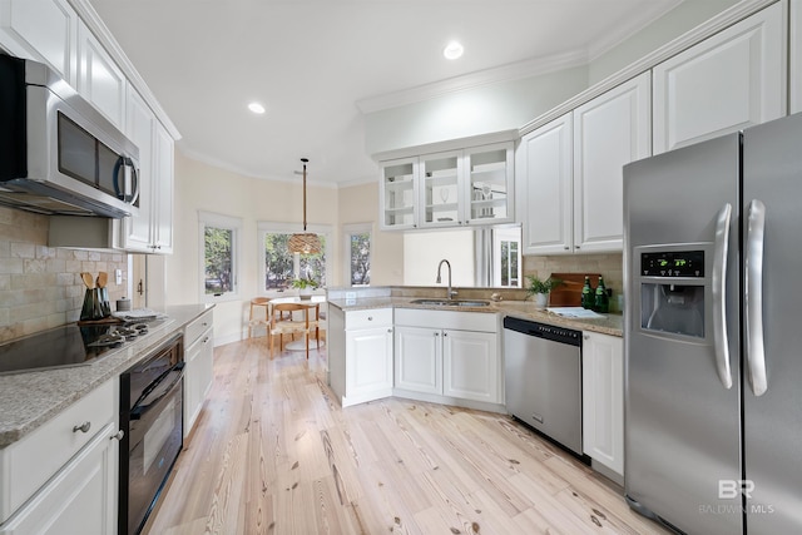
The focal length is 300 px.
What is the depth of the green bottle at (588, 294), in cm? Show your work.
Opposite edges: (587, 275), (587, 309)
True span ≈ 25.4 cm
Span in the image = 309 − 275 = 34 px
Depth = focal length × true span ÷ span in the image = 300 × 25.4 ÷ 34 = 224.1 cm
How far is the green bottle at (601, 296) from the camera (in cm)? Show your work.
Opposite edges: (602, 276), (600, 313)
True span ≈ 26.9 cm
Span in the image = √((602 − 600)² + (313 − 276)²) = 37 px
Depth = focal length × true span ÷ span in the image = 300 × 26.9 ÷ 37 = 218.1 cm
